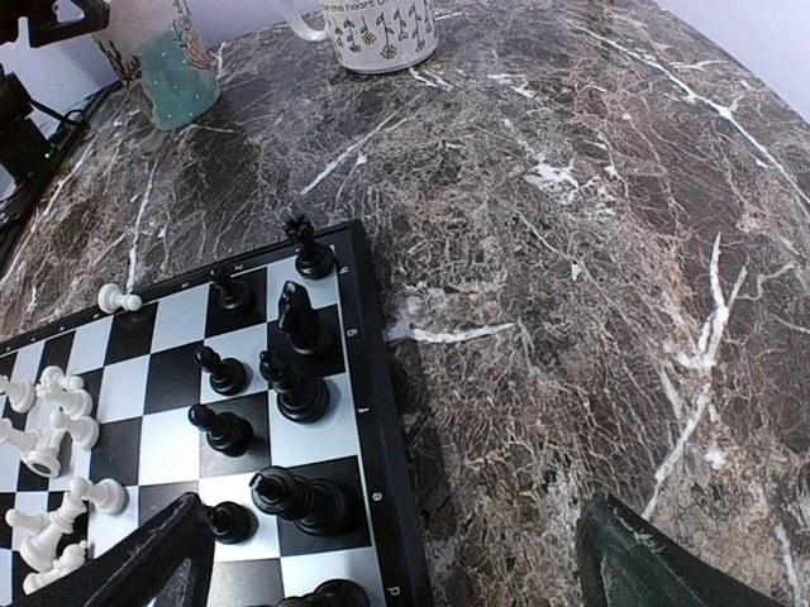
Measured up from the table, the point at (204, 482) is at 0.017 m.
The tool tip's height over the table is 0.052 m.
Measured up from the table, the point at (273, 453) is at 0.017 m.
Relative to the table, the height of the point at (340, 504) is 0.021 m.
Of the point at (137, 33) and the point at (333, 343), the point at (137, 33) is higher.
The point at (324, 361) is 0.017 m above the table.
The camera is 0.157 m above the table.
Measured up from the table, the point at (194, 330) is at 0.017 m.
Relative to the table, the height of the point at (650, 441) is 0.000 m.
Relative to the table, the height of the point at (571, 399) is 0.000 m.
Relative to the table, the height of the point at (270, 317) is 0.017 m.
